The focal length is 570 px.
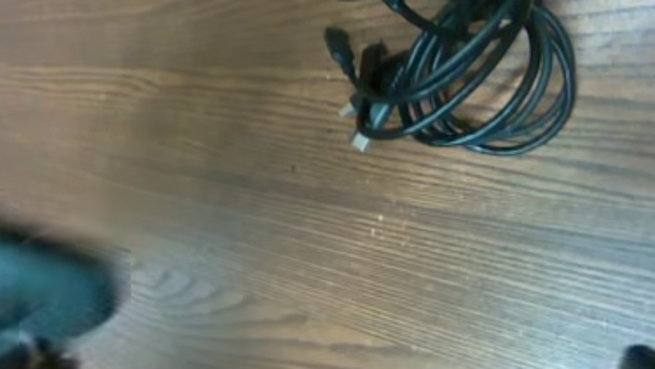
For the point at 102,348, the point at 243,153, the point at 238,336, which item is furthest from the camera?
the point at 102,348

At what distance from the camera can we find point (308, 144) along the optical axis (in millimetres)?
353

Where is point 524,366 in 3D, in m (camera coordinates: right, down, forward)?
(0.105, 0.096, 0.300)

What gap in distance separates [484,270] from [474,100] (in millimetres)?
90

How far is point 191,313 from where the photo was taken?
18.29 inches

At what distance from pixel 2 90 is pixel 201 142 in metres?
0.29

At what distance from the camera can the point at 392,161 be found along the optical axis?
32.0 cm

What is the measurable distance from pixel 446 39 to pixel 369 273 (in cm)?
15.1

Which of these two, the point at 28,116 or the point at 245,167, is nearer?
the point at 245,167

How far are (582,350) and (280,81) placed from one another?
8.97 inches

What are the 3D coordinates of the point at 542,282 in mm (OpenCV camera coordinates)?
(109, 49, 283)

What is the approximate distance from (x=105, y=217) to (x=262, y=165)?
0.666 ft

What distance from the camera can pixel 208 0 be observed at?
0.38 metres

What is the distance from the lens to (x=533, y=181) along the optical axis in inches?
10.80

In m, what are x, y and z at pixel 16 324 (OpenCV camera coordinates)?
(-0.072, 0.033, 0.136)

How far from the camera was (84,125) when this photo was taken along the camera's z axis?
497 mm

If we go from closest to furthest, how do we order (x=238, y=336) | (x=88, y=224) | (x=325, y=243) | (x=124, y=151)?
(x=325, y=243)
(x=238, y=336)
(x=124, y=151)
(x=88, y=224)

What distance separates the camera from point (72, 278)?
136 millimetres

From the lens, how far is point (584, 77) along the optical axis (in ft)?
0.82

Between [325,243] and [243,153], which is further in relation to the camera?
[243,153]

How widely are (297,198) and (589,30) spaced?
0.653 ft

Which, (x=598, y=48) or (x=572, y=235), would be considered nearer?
(x=598, y=48)

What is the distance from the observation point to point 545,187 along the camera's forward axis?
0.27m
